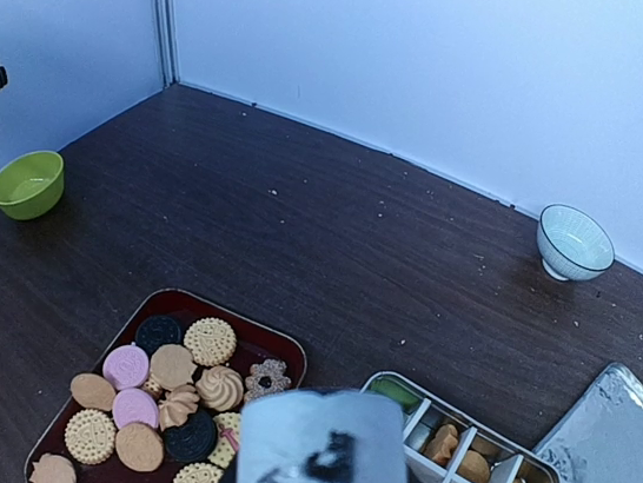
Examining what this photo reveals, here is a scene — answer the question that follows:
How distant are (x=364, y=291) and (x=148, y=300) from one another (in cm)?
21.8

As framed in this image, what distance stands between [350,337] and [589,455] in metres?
0.275

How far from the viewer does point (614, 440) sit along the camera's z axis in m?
0.300

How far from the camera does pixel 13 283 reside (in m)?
0.365

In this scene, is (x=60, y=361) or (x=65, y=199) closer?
(x=60, y=361)

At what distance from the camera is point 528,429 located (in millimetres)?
315

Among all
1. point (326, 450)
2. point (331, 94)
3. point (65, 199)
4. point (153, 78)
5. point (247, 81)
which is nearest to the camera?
point (326, 450)

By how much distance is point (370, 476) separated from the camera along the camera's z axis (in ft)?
0.218

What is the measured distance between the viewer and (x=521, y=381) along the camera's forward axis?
35.1cm

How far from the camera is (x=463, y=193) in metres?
0.551

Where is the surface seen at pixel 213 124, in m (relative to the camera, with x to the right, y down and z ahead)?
(-0.175, -0.191, 0.618)

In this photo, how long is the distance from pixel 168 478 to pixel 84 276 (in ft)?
0.796

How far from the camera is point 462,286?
1.410 ft

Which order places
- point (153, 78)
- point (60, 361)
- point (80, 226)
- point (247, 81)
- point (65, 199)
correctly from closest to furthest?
1. point (60, 361)
2. point (80, 226)
3. point (65, 199)
4. point (247, 81)
5. point (153, 78)

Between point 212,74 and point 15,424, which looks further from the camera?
point 212,74

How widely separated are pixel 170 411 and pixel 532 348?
1.179 feet

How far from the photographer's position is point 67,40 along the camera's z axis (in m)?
0.512

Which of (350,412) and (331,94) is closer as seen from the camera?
(350,412)

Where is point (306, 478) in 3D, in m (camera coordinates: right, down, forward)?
(-0.002, 0.043, 0.064)

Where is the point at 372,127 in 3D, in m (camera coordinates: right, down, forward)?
(0.082, -0.180, 0.614)

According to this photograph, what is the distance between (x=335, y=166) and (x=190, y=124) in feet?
0.837

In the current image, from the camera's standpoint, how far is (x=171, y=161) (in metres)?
0.538

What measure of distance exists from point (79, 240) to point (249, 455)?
17.60 inches
